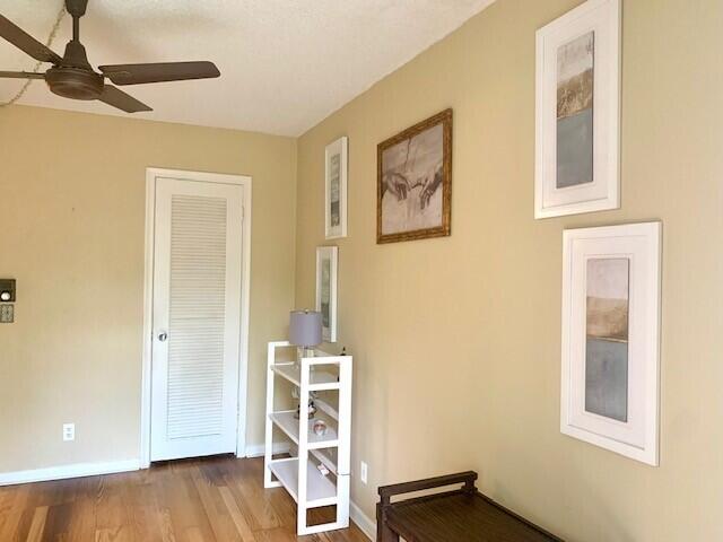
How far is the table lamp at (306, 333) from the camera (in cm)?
316.4
